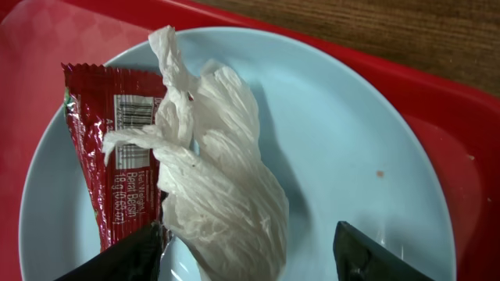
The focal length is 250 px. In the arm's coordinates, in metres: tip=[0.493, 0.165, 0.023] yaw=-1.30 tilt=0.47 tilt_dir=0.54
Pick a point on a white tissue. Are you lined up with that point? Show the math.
White tissue: at (226, 202)
Where the gripper would land: (247, 232)
Gap right in the picture ≈ -0.007 m
Gap up in the picture ≈ 0.012 m
Picture right, in the arm's axes = (cos(yaw), sin(yaw)) = (cos(-1.30), sin(-1.30)) = (0.267, -0.964)
Picture up, in the arm's axes = (-sin(yaw), cos(yaw)) = (0.964, 0.267)
Move = gap right × picture right + gap up × picture up = -0.007 × (0.267, -0.964) + 0.012 × (0.964, 0.267) = (0.010, 0.010) m
Target = tip + move = (0.493, 0.165) + (0.010, 0.010) = (0.503, 0.175) m
Distance to move = √(0.010² + 0.010²) = 0.014 m
Lined up (within 0.02 m)? 0.014 < 0.02, so yes
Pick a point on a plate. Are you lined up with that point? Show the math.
Plate: at (344, 156)
Where the gripper would land: (247, 232)
Gap right in the picture ≈ 0.041 m
Gap up in the picture ≈ 0.028 m
Picture right, in the arm's axes = (cos(yaw), sin(yaw)) = (cos(-1.30), sin(-1.30)) = (0.267, -0.964)
Picture up, in the arm's axes = (-sin(yaw), cos(yaw)) = (0.964, 0.267)
Move = gap right × picture right + gap up × picture up = 0.041 × (0.267, -0.964) + 0.028 × (0.964, 0.267) = (0.038, -0.032) m
Target = tip + move = (0.493, 0.165) + (0.038, -0.032) = (0.531, 0.133) m
Distance to move = √(0.038² + (-0.032)²) = 0.050 m
Lined up (within 0.02 m)? 0.050 ≥ 0.02, so no
